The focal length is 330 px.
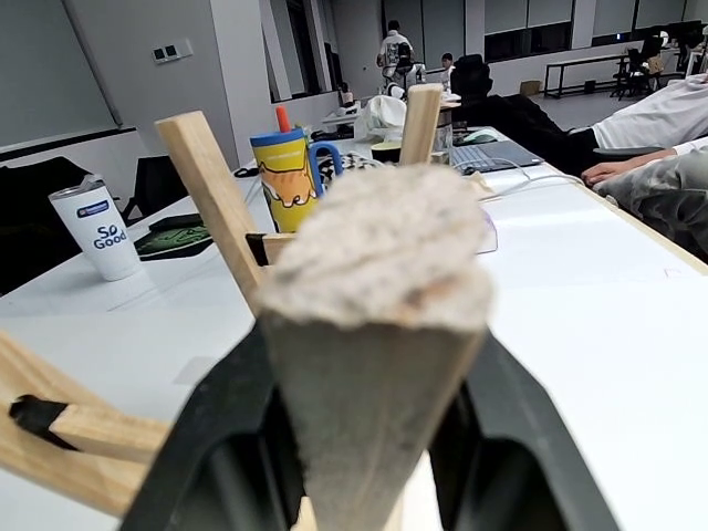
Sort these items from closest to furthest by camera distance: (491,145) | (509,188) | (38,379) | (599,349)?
(38,379) < (599,349) < (509,188) < (491,145)

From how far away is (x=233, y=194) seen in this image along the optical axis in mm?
196

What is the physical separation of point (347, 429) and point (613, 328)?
0.37m

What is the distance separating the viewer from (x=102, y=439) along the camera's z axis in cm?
14.6

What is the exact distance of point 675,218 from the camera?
0.72 m

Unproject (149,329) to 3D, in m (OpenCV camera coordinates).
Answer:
(-0.290, 0.066, 0.465)

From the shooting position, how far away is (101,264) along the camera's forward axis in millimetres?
620

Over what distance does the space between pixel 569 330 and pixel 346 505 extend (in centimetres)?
33.5

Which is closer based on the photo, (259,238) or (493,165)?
(259,238)

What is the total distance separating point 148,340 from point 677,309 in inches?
24.00

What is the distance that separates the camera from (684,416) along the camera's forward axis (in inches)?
9.53

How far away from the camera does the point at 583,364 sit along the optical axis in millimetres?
299

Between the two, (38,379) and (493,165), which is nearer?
(38,379)

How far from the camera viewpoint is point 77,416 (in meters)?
0.15

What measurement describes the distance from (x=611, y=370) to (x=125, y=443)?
1.139ft

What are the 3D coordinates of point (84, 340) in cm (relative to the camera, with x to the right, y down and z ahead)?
(-38.2, 8.2, 46.7)

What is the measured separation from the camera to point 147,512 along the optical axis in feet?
0.15

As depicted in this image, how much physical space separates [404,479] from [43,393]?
19.8cm

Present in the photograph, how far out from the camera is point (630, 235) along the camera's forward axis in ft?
1.59

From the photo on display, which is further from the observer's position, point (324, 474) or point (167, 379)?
point (167, 379)

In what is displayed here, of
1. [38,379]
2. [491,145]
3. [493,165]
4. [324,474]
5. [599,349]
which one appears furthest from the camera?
[491,145]

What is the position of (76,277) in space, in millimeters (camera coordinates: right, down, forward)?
(-578, -8, 687)

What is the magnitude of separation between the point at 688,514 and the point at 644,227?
44.0 cm
